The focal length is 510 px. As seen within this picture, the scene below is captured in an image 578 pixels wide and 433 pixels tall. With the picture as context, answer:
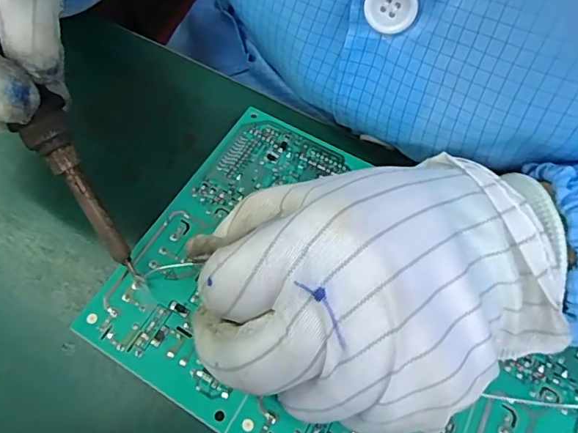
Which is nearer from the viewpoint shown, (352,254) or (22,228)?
(352,254)

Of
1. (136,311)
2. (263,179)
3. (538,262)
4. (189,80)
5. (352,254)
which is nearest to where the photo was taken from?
(352,254)

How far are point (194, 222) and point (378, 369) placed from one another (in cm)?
11.2

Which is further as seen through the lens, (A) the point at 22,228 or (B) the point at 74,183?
(A) the point at 22,228

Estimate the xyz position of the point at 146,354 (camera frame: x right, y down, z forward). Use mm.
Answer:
(-58, 55, 202)

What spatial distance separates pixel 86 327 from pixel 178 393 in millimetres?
47

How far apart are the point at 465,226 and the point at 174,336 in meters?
0.119

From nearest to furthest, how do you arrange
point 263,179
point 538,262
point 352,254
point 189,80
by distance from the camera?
1. point 352,254
2. point 538,262
3. point 263,179
4. point 189,80

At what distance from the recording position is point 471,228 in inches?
7.01

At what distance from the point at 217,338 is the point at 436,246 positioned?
0.078m

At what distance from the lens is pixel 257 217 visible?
0.197m

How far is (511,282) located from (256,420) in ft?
0.340

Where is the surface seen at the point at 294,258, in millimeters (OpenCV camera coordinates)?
(1, 13, 159)

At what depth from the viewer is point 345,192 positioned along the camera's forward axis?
17.3cm

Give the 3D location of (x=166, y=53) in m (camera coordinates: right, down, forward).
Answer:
(-0.075, -0.099, 0.296)

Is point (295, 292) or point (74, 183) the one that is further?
point (74, 183)

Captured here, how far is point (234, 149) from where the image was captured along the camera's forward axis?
25.6cm

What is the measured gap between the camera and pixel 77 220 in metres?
0.260

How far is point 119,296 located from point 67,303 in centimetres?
5.3

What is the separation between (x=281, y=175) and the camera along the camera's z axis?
0.827 feet

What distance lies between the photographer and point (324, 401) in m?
0.164

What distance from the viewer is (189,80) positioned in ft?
0.956

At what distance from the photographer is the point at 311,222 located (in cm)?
16.2
